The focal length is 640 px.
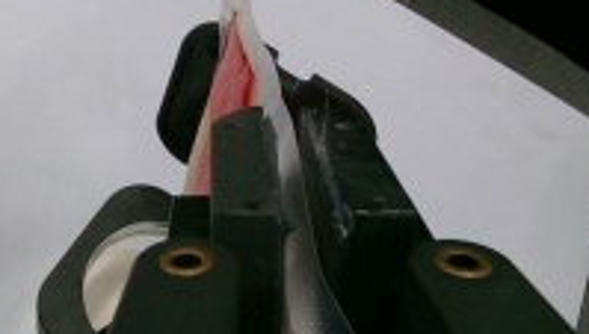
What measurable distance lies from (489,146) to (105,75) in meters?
0.255

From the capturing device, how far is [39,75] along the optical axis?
35.6 centimetres

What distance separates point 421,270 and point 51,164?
29.5cm

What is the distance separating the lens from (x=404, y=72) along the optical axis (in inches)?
17.82

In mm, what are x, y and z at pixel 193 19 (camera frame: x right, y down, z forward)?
(-66, -97, 415)

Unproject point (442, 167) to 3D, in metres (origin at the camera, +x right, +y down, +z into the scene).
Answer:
(0.092, 0.000, 0.422)

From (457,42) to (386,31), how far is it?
0.057 meters

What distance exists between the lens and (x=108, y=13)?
0.394 m

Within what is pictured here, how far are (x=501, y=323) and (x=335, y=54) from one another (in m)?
0.385

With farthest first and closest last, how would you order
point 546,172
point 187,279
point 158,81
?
1. point 546,172
2. point 158,81
3. point 187,279

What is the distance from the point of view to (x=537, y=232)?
0.421m

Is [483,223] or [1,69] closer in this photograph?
[1,69]

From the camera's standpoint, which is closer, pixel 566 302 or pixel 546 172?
pixel 566 302

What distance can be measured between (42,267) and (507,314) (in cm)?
27.8

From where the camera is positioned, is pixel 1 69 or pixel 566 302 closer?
pixel 1 69

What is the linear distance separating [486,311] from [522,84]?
0.447 meters

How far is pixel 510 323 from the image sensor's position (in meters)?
0.067

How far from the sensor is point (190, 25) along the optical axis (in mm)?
412

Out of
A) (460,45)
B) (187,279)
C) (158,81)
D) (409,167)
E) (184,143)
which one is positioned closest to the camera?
(187,279)

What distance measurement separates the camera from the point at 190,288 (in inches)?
2.75

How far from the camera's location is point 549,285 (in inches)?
15.91

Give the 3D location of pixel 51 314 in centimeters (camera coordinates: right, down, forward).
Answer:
(-8.4, 5.1, 21.5)

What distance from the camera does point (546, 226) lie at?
42.6 centimetres
